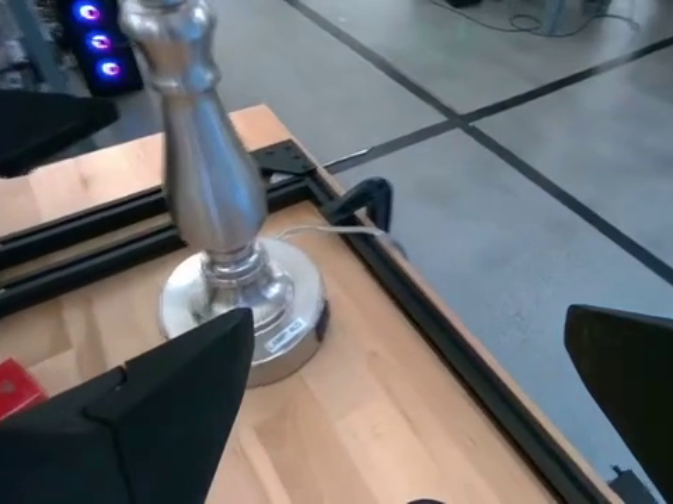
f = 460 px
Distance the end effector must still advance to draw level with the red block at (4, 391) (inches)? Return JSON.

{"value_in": 6}

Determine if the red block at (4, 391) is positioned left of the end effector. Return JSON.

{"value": true}

